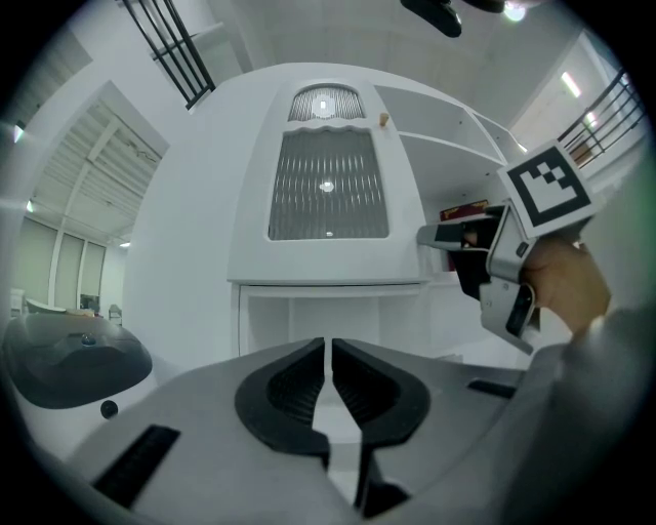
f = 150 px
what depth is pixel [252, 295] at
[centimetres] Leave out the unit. 21.6
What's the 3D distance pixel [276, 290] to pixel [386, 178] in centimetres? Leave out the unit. 24.7
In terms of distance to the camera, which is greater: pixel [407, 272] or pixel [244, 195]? pixel [244, 195]
